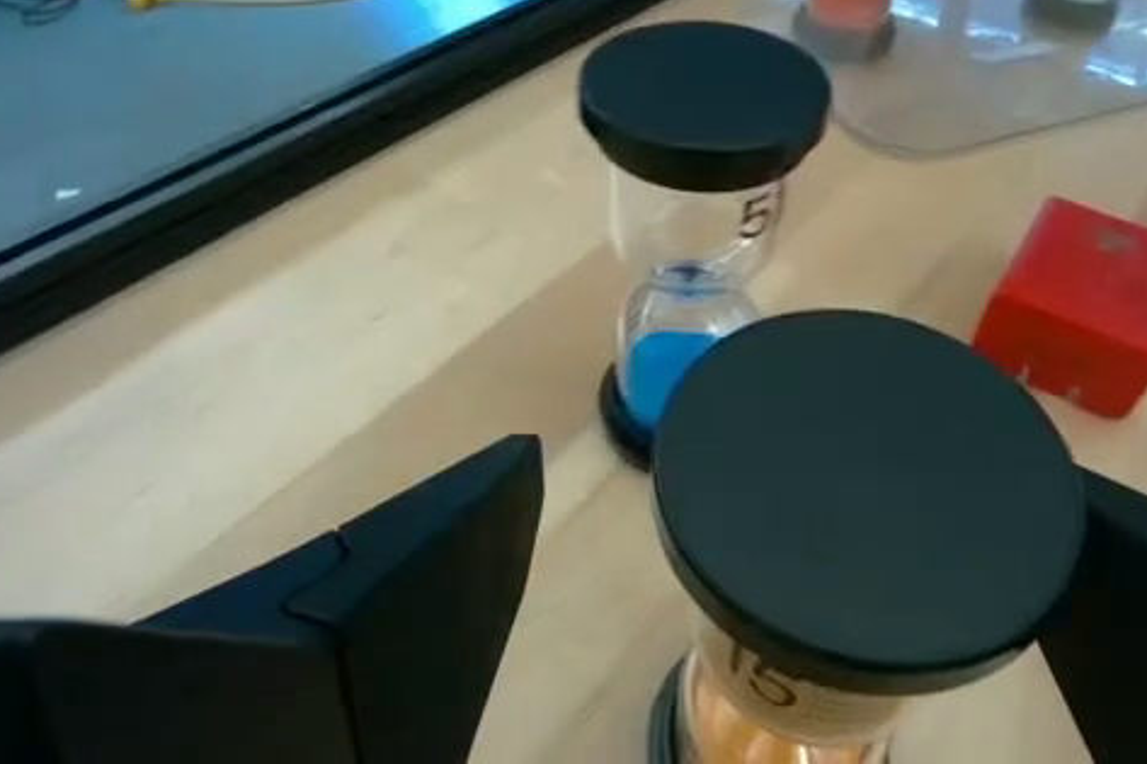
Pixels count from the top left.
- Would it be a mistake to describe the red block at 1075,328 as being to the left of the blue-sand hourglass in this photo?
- Yes
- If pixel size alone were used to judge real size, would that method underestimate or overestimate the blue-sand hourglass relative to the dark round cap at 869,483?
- Underestimate
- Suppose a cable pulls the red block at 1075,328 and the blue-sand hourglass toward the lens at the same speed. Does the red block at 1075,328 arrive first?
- No
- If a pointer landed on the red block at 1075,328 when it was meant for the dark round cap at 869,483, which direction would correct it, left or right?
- Left
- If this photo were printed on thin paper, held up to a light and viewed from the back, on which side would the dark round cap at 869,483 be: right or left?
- Left
